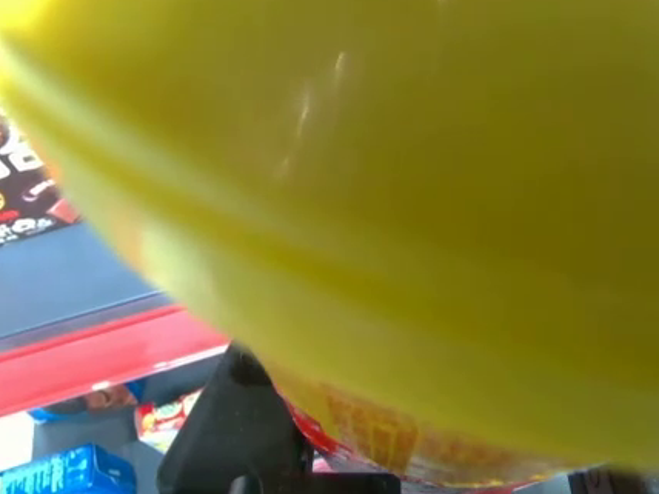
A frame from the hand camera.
Prompt: Give me the direct distance from point (66, 363) to point (73, 334). Answer in millimeters. Use a full sentence.
Response: The straight-line distance between point (66, 363) and point (73, 334) is 19 mm.

Prompt: In this picture, how far from the camera is point (123, 288) (millimeters)? Use a full sentence.
Response: Point (123, 288) has a depth from the camera of 315 mm.

Prompt: What's the range from the camera to point (30, 479) (millimeters)? Use a full sentence.
Response: The z-distance from the camera to point (30, 479) is 559 mm.

Prompt: How far away from the viewer does point (120, 368) sit (millimeters)? Use a full sentence.
Response: Point (120, 368) is at a depth of 314 mm.

Prompt: Tell me the distance between the camera and point (123, 479). Answer in millimeters. Use a full sentence.
Response: From the lens, point (123, 479) is about 612 mm away.

Prompt: Distance between point (85, 268) and point (120, 368) please
Answer in millimeters. Use a full sentence.
Response: From point (85, 268) to point (120, 368) it is 65 mm.

Prompt: Please estimate how far point (30, 479) lies from point (123, 479). Answer in millimeters. Use a full sentence.
Response: The distance from point (30, 479) to point (123, 479) is 95 mm.

Prompt: distance from camera to point (73, 334) (millimeters)? Use a full sentence.
Response: The distance between the lens and point (73, 334) is 304 mm.

